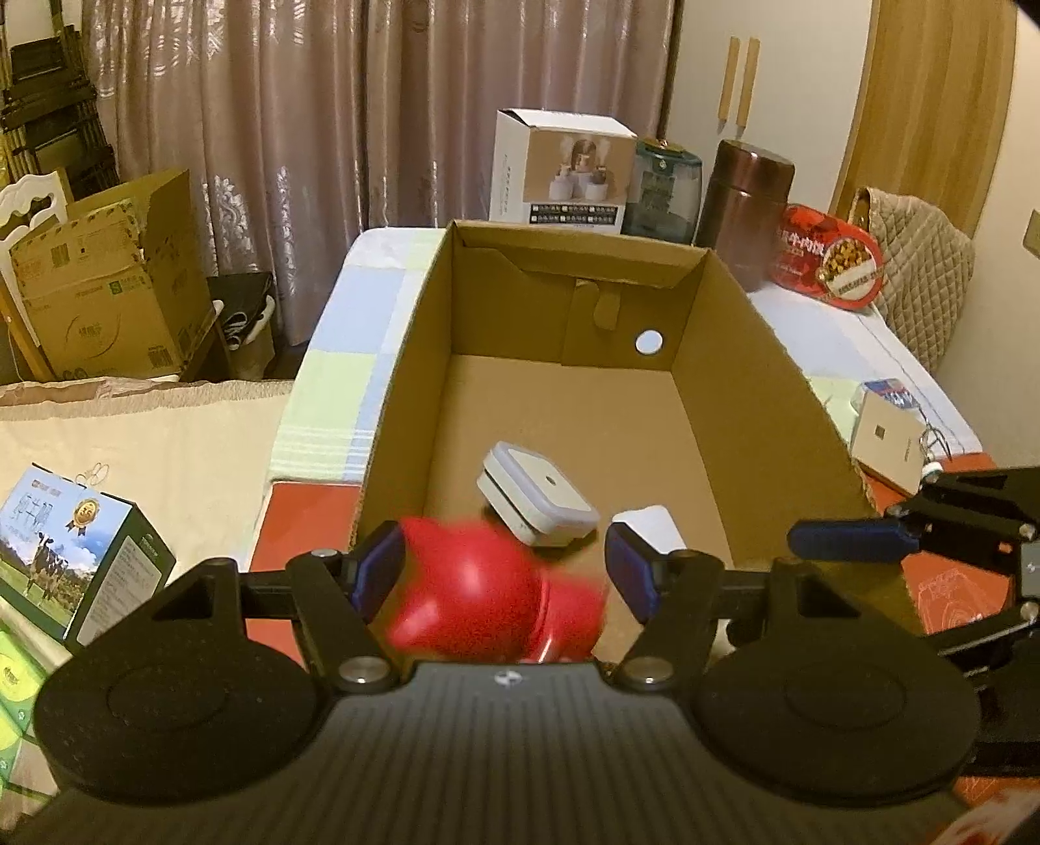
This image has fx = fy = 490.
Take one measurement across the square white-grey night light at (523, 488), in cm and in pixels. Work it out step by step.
Physical size ≈ 7.1 cm
Endpoints: (490, 451), (572, 541)
Apparent size = sqrt((572 - 490)^2 + (541 - 451)^2) = 122 px
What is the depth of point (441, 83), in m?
1.137
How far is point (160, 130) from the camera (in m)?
1.049
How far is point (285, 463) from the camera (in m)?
0.331
